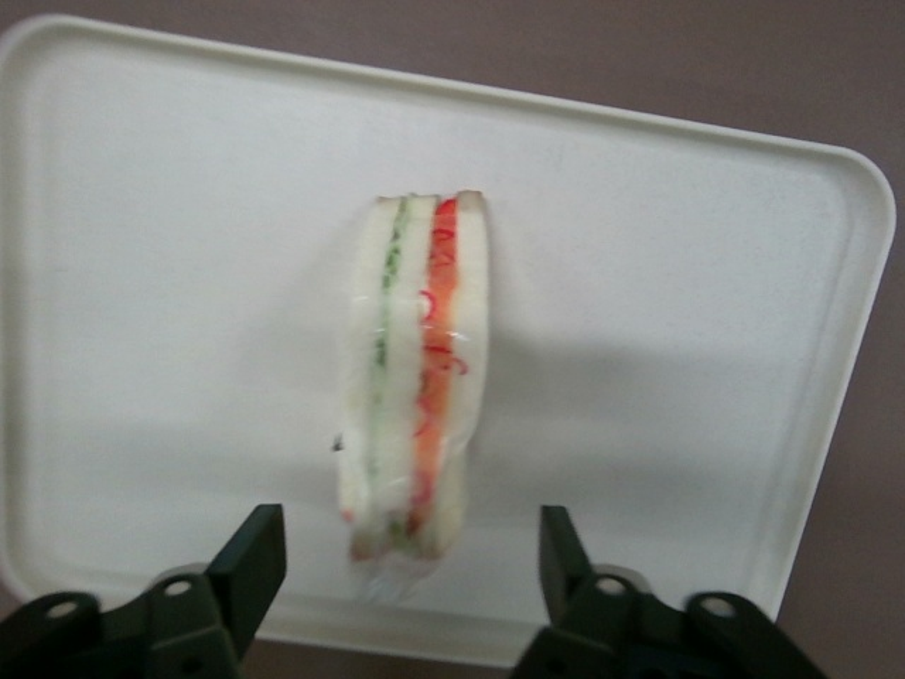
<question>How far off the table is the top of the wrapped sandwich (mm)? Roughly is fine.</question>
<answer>72 mm.</answer>
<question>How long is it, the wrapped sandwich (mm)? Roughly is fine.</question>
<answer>179 mm.</answer>
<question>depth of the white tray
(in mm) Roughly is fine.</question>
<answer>253 mm.</answer>
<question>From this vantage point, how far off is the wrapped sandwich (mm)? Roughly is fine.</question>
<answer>184 mm.</answer>
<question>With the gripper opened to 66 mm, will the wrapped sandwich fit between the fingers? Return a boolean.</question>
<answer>True</answer>
